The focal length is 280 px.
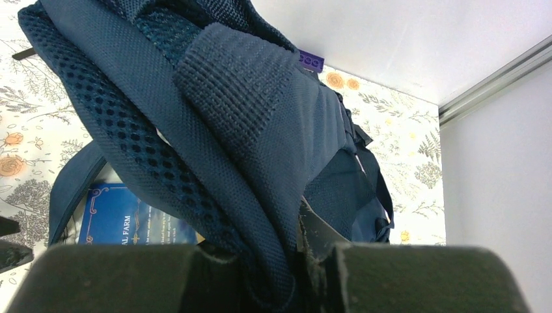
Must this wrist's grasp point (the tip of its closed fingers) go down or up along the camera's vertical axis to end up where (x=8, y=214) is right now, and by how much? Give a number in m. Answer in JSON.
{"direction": "down", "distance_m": 0.050}

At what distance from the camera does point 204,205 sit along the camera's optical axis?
76mm

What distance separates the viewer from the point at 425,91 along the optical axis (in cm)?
60.1

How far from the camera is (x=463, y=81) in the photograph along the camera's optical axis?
55.6 cm

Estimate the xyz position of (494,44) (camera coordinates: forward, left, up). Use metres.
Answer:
(0.471, -0.365, 0.194)

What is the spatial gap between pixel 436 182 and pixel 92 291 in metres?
0.617

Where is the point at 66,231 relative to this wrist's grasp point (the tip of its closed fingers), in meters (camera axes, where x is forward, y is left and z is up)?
(0.188, 0.257, -0.068)

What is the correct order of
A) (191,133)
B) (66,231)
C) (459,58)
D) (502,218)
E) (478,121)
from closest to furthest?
(191,133), (66,231), (502,218), (459,58), (478,121)

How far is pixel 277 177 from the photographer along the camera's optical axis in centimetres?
8.3

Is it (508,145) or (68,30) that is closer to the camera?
(68,30)

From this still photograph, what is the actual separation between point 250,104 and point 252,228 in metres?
0.034

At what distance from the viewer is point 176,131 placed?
7.5cm

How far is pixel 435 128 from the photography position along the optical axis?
603 millimetres

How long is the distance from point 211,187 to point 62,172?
38.7 centimetres

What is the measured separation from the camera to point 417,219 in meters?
0.508

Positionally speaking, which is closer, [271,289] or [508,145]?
[271,289]

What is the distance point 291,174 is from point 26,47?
0.546 metres

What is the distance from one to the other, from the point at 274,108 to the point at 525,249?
515 mm

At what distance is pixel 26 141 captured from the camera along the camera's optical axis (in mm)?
381

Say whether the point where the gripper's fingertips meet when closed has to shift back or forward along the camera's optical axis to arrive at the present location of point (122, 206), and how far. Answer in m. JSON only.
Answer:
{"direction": "forward", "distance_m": 0.191}

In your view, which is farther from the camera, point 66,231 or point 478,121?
point 478,121

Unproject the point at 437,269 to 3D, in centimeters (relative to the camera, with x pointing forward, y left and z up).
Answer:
(3.2, -1.8, -1.3)

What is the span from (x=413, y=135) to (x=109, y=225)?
554 millimetres

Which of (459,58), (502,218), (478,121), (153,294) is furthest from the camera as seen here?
(478,121)

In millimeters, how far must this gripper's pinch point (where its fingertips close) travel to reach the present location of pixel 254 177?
72

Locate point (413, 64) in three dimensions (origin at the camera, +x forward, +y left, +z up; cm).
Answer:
(54.2, -26.0, 18.5)

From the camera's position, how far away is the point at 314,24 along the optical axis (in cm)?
50.3
